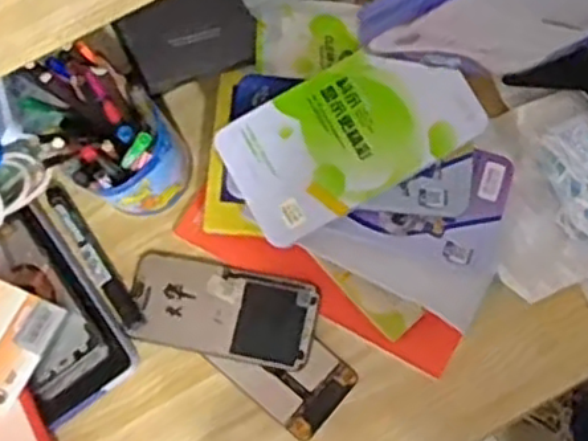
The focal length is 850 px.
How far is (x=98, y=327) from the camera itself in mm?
753

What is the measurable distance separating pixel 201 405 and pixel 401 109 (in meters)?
0.303

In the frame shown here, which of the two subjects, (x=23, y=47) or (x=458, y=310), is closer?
(x=23, y=47)

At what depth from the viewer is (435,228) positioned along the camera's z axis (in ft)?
2.197

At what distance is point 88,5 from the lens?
56.5cm

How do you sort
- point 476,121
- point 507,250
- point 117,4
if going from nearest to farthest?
point 117,4
point 476,121
point 507,250

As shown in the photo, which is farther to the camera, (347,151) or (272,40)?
(272,40)

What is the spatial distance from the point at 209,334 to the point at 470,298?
226 mm

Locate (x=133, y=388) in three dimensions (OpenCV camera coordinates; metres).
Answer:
(-0.134, 0.142, 0.743)

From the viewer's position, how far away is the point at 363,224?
0.676m

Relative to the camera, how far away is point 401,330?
706 mm

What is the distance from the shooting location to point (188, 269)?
0.759 meters

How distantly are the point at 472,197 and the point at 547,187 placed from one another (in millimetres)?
84

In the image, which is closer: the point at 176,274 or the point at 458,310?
the point at 458,310

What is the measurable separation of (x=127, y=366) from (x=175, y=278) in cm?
8.3

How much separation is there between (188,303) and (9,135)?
207mm

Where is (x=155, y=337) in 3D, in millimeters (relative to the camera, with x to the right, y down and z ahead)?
(-117, 100, 753)

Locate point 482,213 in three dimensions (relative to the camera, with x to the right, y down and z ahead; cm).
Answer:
(15.1, -0.5, 66.8)

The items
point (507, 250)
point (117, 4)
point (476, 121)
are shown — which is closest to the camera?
point (117, 4)

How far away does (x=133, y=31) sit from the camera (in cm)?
70.5

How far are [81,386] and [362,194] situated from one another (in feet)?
0.977

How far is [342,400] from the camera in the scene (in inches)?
28.57

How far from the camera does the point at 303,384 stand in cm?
72.7
